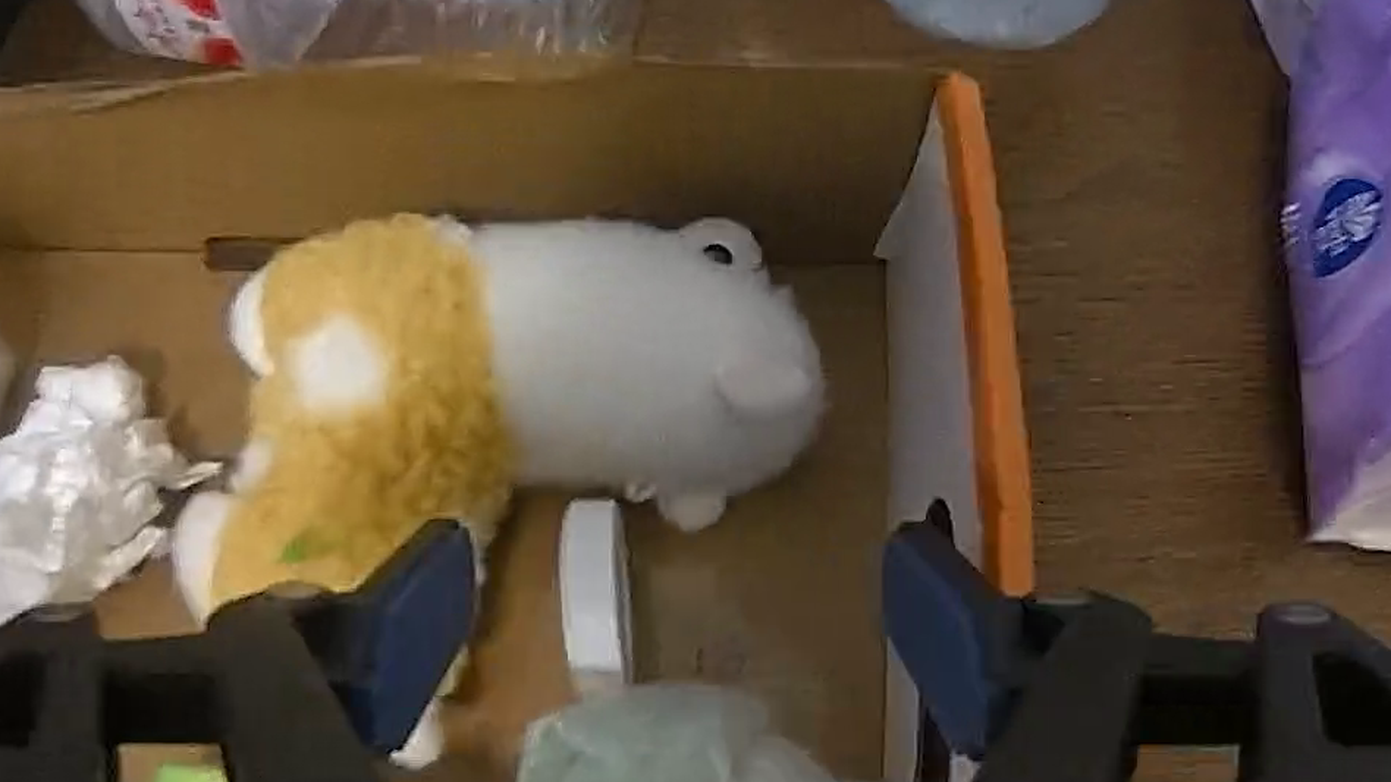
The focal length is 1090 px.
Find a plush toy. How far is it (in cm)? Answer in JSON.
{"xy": [430, 364], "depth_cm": 19.9}
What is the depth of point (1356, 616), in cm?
20.8
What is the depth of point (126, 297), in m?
0.276
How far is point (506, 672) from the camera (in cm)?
21.7
